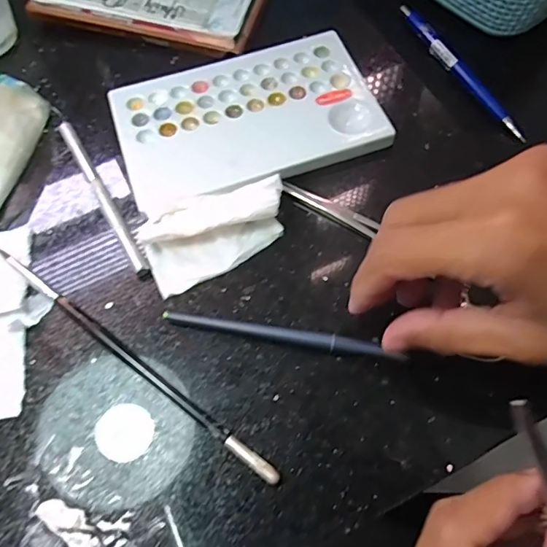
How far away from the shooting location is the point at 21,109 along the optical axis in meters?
0.29

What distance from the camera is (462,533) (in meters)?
0.16

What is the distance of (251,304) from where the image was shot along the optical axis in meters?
0.26

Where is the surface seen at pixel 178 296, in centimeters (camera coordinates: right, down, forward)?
(-5.0, 1.2, 25.7)

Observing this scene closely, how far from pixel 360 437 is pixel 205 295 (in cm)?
10.4

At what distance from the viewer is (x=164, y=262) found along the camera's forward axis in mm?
263

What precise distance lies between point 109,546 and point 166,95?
0.808ft

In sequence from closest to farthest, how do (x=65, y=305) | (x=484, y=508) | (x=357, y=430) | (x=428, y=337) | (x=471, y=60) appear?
(x=484, y=508) < (x=428, y=337) < (x=357, y=430) < (x=65, y=305) < (x=471, y=60)

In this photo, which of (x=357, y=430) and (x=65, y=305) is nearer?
(x=357, y=430)

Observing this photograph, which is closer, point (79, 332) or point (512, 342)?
point (512, 342)

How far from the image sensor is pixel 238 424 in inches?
9.00

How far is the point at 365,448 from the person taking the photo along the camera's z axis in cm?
22.4

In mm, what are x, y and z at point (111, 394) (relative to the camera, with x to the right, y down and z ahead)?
(-78, 59, 236)

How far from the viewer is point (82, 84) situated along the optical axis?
0.33 meters

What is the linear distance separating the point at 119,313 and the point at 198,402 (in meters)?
0.06

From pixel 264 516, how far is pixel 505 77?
1.330 ft

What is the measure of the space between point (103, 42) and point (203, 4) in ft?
0.24

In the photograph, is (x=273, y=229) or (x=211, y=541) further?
(x=273, y=229)

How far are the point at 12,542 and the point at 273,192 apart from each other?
0.20 m

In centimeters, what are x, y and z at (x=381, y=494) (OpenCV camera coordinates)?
(4.7, 9.7, 21.5)

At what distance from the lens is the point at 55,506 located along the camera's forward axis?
0.707 ft

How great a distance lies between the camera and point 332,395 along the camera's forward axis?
0.768ft

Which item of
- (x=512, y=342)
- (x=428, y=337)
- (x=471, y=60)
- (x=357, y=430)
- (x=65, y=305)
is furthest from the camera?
(x=471, y=60)
